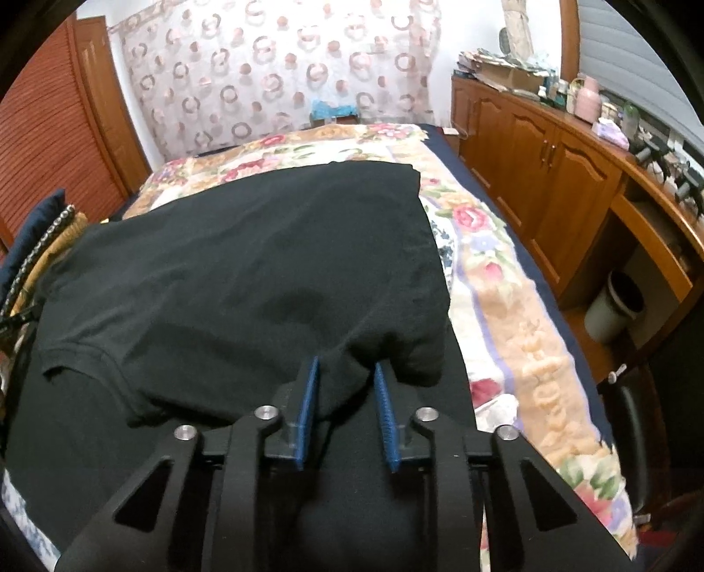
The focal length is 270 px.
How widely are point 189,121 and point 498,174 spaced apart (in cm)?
211.5

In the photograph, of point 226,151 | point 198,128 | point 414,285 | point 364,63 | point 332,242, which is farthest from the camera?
point 198,128

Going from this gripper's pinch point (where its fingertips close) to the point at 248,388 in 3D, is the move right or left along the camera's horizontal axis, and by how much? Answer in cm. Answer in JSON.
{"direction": "left", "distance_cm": 4.7}

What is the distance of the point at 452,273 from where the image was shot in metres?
0.472

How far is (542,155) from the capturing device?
80.6 cm

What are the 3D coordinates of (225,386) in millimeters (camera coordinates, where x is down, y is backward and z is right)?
(46, -119, -59)

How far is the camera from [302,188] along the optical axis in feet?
0.669

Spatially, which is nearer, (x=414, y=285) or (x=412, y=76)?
(x=414, y=285)

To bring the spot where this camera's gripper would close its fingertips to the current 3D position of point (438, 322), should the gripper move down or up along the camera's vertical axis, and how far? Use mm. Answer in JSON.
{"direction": "up", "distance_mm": 23}

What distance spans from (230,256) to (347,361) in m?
0.117

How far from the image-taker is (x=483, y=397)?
12.85 inches

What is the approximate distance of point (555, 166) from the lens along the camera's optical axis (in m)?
0.752

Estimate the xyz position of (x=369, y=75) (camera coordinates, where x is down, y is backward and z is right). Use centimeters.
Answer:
(-143.7, -137.6, 16.4)

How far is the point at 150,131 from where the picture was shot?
57.11 inches

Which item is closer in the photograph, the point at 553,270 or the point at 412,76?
the point at 553,270

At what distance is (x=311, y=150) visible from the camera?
99.9 centimetres

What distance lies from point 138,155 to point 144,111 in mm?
364

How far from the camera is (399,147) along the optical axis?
3.089 feet

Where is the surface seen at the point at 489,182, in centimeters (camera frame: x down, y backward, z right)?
(-65.4, -136.3, 86.1)

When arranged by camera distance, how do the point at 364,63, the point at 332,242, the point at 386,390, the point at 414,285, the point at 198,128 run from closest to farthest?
the point at 386,390
the point at 414,285
the point at 332,242
the point at 364,63
the point at 198,128

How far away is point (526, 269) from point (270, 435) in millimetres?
604

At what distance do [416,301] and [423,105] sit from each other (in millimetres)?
1984

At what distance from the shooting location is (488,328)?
0.406 m

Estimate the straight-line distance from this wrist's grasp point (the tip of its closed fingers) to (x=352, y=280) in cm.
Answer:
4.4

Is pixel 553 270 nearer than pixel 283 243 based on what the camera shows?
No

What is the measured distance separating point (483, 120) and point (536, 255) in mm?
861

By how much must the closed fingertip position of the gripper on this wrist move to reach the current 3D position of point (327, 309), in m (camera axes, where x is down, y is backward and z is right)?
(-0.028, -0.008, -0.010)
